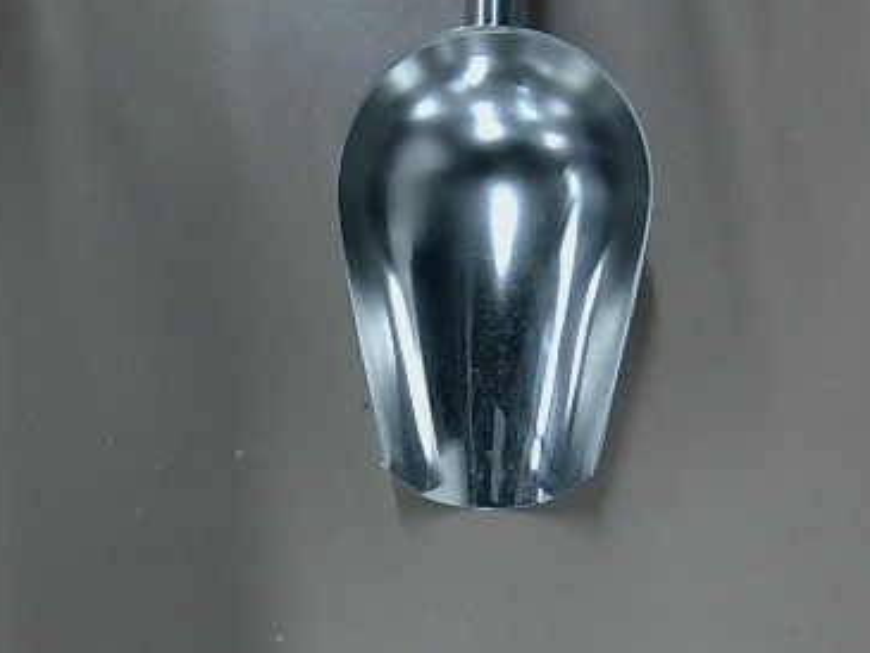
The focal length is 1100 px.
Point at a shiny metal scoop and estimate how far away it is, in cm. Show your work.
Pixel: (496, 184)
Edges: (342, 212), (649, 212)
Apparent size = 649 - 342 = 307 px
Actual size ≈ 9.4 cm
Depth = focal length · actual size / apparent size = 1100 · 9.4 / 307 = 33.7 cm
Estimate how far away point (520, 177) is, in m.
0.333
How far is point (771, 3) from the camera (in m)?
0.374
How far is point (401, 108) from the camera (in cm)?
32.8
